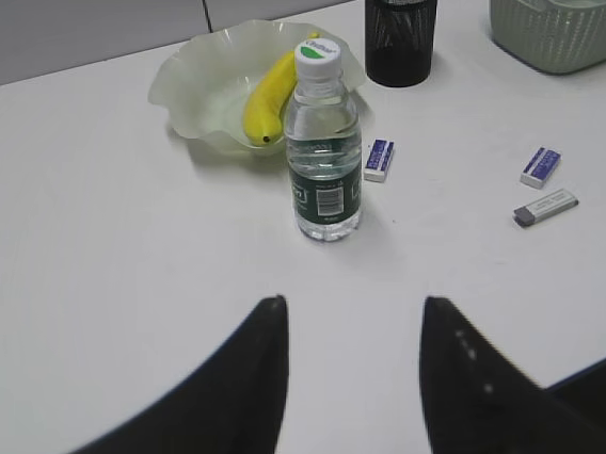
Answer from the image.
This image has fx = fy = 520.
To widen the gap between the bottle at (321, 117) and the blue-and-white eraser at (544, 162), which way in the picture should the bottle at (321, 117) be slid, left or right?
Left
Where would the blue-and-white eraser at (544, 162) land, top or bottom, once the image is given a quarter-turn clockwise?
Bottom
